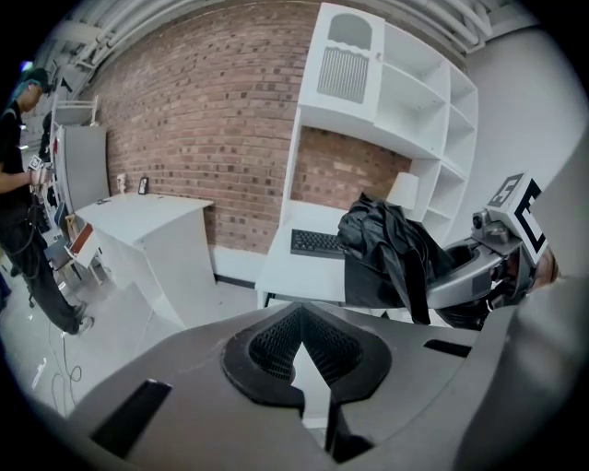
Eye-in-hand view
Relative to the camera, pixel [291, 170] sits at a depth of 579 millimetres.
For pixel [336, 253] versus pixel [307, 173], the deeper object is pixel [307, 173].
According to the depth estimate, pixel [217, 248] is 1069 millimetres from the camera.
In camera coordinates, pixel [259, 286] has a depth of 315 millimetres.
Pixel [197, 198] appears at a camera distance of 904 millimetres.
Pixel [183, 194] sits 888 millimetres from the camera.
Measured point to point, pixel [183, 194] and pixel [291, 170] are 887 millimetres apart.
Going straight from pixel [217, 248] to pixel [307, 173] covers 894 millimetres.
